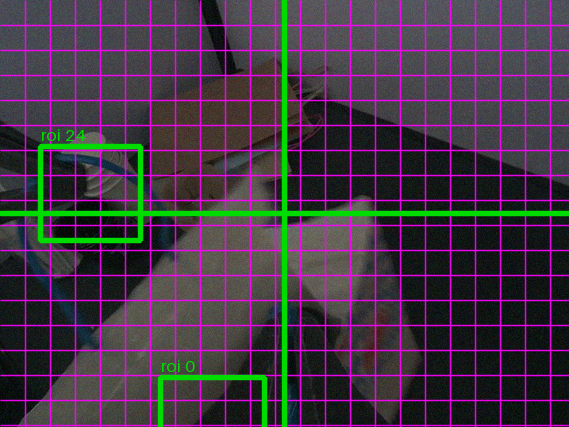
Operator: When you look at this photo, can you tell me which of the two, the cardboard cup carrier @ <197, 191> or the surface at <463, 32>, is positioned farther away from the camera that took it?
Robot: the cardboard cup carrier @ <197, 191>
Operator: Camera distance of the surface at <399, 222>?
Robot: 54.9 centimetres
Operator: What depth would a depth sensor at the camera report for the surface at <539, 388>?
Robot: 39.3 centimetres
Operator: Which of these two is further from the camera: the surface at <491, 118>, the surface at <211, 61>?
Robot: the surface at <211, 61>
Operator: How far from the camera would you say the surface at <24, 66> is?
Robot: 58.7 centimetres
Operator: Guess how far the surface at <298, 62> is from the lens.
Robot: 74.8 centimetres
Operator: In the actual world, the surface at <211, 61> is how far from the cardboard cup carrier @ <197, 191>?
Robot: 44.2 centimetres
